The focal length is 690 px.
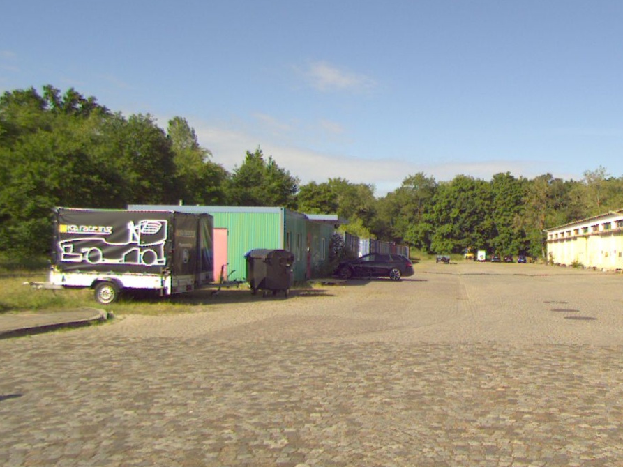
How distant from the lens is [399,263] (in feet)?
122

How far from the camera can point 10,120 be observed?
264ft

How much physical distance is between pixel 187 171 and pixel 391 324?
226 feet

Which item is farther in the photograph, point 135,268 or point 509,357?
point 135,268

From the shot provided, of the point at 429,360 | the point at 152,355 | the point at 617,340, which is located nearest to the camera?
the point at 429,360

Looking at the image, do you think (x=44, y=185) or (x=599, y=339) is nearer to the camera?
(x=599, y=339)

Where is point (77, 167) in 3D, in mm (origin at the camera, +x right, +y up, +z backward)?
(-15593, 4304, -50737)

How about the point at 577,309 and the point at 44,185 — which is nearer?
the point at 577,309

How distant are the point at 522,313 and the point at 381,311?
3177 millimetres

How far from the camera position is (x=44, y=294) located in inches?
649

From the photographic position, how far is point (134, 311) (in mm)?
14829

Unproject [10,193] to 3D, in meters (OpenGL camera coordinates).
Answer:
(-19.47, 2.52, -49.77)

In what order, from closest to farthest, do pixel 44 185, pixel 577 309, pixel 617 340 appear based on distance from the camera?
pixel 617 340
pixel 577 309
pixel 44 185

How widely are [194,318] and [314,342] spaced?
3589mm

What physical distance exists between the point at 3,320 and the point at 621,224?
58540mm

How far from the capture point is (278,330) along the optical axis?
11841 mm

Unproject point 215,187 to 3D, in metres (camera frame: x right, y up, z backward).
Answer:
(-10.62, 5.06, -82.53)

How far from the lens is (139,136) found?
63.6 m

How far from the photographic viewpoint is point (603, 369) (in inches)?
312

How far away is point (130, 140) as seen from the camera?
62.9 meters

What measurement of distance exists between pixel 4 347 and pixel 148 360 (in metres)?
2.65

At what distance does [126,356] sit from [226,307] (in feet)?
20.9

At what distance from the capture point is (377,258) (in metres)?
37.0
